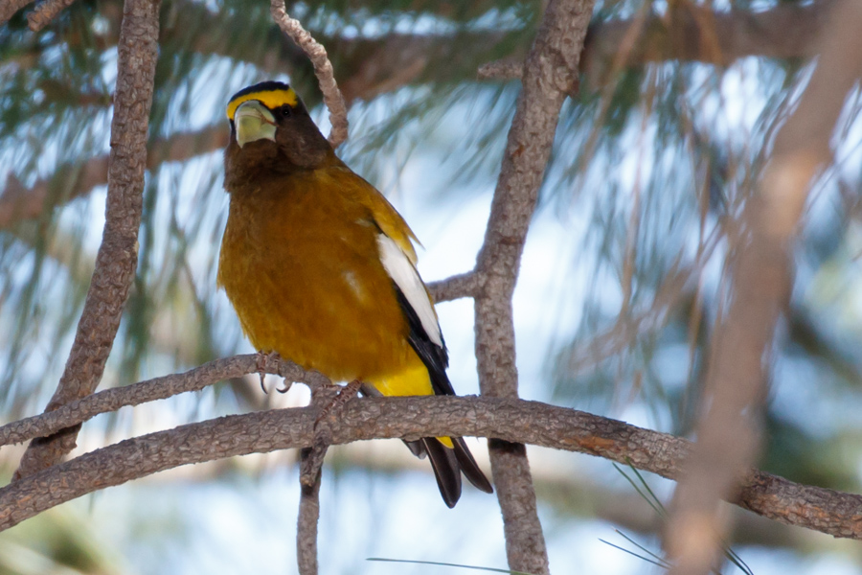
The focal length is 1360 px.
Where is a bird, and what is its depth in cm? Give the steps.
Location: (329, 267)
Edges: (229, 101), (459, 497)
Apparent size = √((459 - 229)² + (497 - 101)²) = 458 px
Actual size ≈ 16.3 cm
Depth = focal length × actual size / apparent size = 1360 × 16.3 / 458 = 48.4 cm
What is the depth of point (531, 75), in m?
0.428
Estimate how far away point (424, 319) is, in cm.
48.8
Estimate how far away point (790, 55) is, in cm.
40.3
